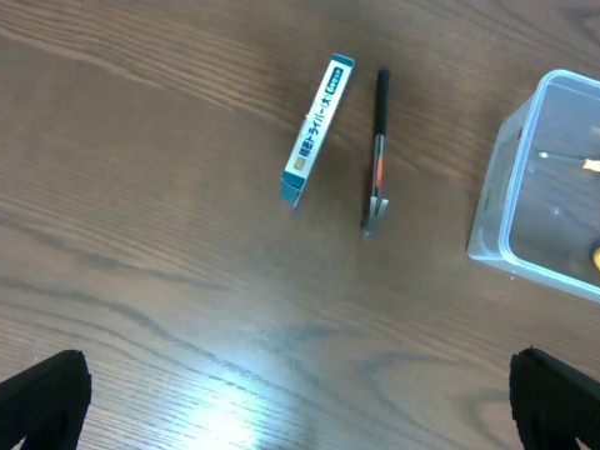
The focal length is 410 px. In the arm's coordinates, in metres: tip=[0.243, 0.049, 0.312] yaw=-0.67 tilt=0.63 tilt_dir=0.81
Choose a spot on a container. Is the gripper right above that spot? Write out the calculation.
Container: at (554, 206)
Going straight down, the gripper lands at: (289, 312)
Error right in the picture ≈ 0.291 m
Error up in the picture ≈ 0.116 m
Picture right, in the arm's axes = (cos(yaw), sin(yaw)) = (cos(-0.67), sin(-0.67)) = (0.784, -0.621)
Picture up, in the arm's axes = (-sin(yaw), cos(yaw)) = (0.621, 0.784)
Move = error right × picture right + error up × picture up = 0.291 × (0.784, -0.621) + 0.116 × (0.621, 0.784) = (0.300, -0.090) m
New position = tip + move = (0.243, 0.049) + (0.300, -0.090) = (0.543, -0.041) m
Distance to move = √(0.300² + (-0.090)²) = 0.313 m
Lined up (within 0.02 m)? 0.313 ≥ 0.02, so no
